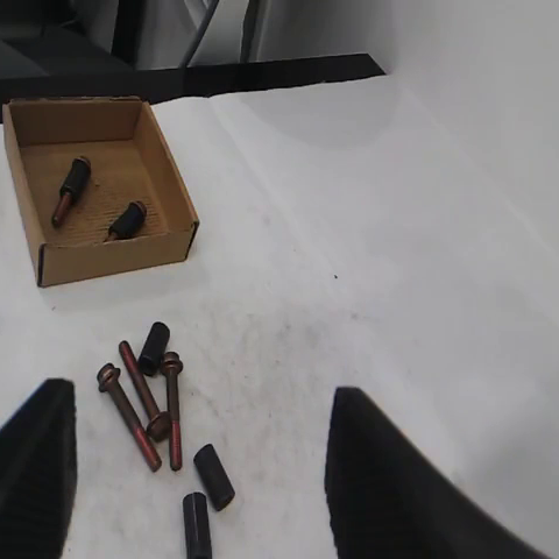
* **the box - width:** 0.137 m.
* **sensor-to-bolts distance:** 0.387 m.
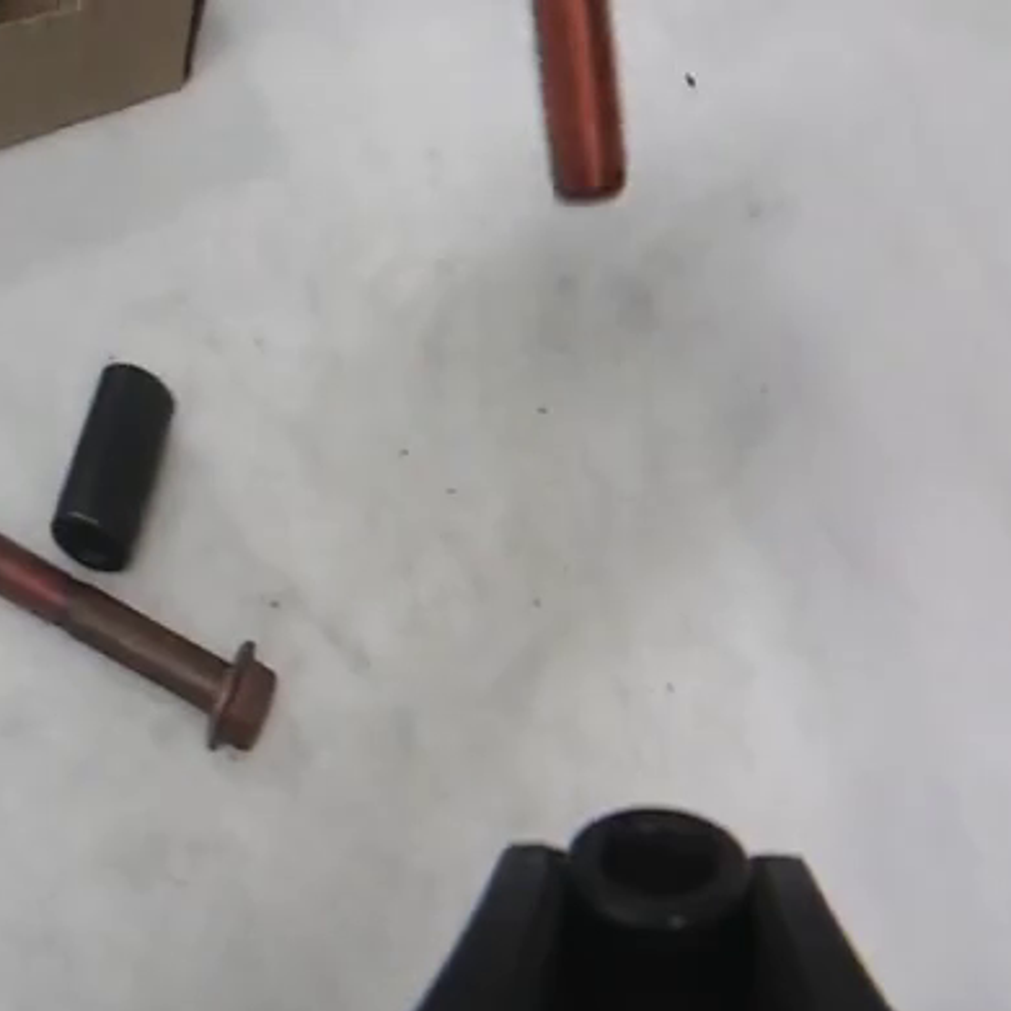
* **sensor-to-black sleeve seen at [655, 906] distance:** 0.100 m.
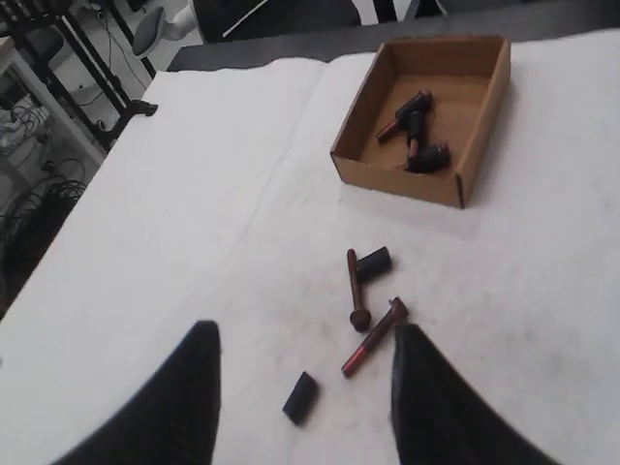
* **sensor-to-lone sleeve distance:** 0.366 m.
